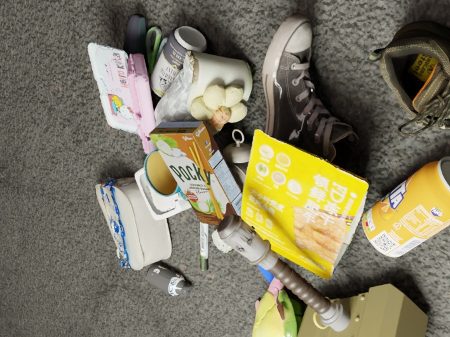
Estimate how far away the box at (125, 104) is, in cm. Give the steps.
Endpoints: (120, 49), (145, 153)
Physical size ≈ 18.9 cm
Apparent size = √((145 - 120)² + (153 - 49)²) = 107 px
Focal length ≈ 580 px
Depth = focal length × physical size / apparent size = 580 × 18.9 / 107 = 102.4 cm
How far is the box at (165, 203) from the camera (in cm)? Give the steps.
Endpoints: (141, 167), (167, 218)
Physical size ≈ 10.6 cm
Apparent size = √((167 - 141)² + (218 - 167)²) = 57 px
Depth = focal length × physical size / apparent size = 580 × 10.6 / 57 = 107.9 cm
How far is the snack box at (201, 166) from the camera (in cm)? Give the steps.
Endpoints: (161, 123), (219, 223)
Physical size ≈ 18.3 cm
Apparent size = √((219 - 161)² + (223 - 123)²) = 116 px
Depth = focal length × physical size / apparent size = 580 × 18.3 / 116 = 91.5 cm
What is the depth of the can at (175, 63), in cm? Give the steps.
Endpoints: (202, 33), (151, 88)
Physical size ≈ 12.4 cm
Apparent size = √((202 - 151)² + (88 - 33)²) = 75 px
Depth = focal length × physical size / apparent size = 580 × 12.4 / 75 = 95.9 cm
